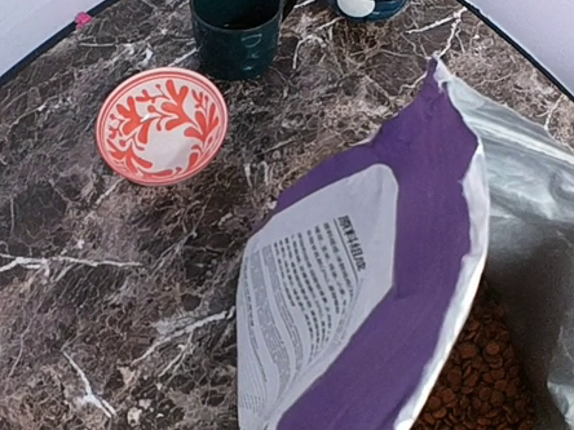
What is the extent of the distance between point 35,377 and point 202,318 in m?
0.165

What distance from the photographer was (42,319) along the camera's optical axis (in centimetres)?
35.1

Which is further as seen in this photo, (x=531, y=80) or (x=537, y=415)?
(x=531, y=80)

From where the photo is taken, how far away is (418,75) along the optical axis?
0.473 metres

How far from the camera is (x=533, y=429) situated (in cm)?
20.6

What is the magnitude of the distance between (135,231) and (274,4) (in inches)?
9.96

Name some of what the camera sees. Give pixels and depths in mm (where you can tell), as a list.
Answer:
- pet food (463, 426): 216 mm
- marble table (17, 297): 354 mm
- open purple-and-white bag (327, 297)
- dark green cup (237, 23)
- red-patterned bowl (162, 125): 405 mm

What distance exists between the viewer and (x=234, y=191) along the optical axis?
16.02 inches

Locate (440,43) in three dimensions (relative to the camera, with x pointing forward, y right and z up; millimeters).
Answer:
(494, 187, 210)

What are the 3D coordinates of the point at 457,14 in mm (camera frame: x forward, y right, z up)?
(516, 223, 265)

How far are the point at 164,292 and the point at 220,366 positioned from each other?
0.260 ft

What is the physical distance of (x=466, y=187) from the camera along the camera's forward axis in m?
0.080

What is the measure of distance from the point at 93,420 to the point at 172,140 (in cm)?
26.4

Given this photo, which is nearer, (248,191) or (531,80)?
(248,191)

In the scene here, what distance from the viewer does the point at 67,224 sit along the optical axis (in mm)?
382

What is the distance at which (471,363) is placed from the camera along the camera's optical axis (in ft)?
0.742

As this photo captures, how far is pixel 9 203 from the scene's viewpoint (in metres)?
0.382

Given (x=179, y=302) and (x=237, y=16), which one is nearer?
(x=179, y=302)
